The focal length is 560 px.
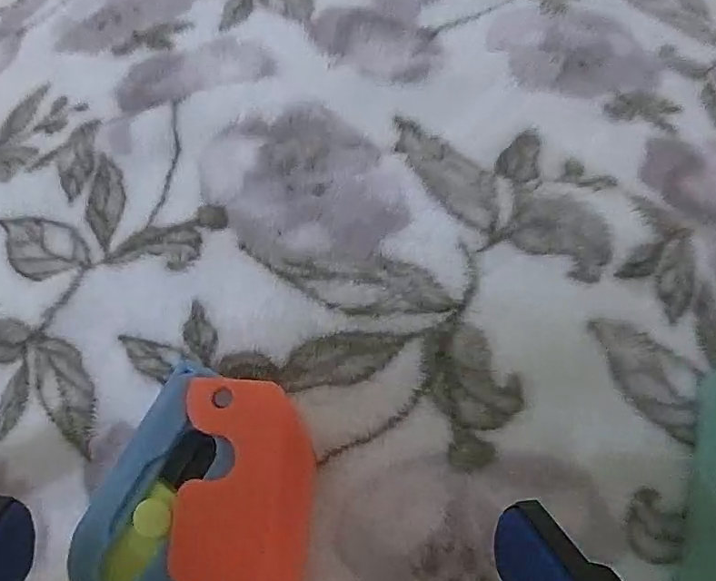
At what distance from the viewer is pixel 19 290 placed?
0.171 meters

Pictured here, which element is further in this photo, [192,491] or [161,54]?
[161,54]

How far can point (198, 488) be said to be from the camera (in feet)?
0.403

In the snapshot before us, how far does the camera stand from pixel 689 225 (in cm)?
16.7

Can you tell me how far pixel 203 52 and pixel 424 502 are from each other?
0.193 metres

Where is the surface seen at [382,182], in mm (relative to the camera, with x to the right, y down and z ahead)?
(9, -35, 181)

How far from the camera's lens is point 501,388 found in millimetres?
152

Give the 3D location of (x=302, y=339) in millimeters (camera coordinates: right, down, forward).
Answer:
(-16, 14, 160)

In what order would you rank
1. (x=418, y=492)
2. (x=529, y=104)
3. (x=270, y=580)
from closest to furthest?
(x=270, y=580)
(x=418, y=492)
(x=529, y=104)

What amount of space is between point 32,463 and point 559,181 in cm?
19.3

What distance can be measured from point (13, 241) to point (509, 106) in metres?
0.192

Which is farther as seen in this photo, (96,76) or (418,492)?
(96,76)

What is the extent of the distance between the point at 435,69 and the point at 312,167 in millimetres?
67

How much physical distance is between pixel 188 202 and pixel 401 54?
102mm

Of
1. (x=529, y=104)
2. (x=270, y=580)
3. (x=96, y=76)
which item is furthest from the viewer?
(x=96, y=76)

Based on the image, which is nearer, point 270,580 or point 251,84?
point 270,580

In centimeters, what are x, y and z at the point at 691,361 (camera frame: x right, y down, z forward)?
(10.6, 1.9, 15.2)

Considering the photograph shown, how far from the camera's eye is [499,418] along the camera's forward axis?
14.8 cm

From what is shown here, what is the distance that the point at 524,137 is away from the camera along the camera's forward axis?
0.189 m

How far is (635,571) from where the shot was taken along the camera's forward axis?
128 millimetres

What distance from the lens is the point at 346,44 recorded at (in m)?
0.213

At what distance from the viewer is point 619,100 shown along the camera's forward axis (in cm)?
19.6
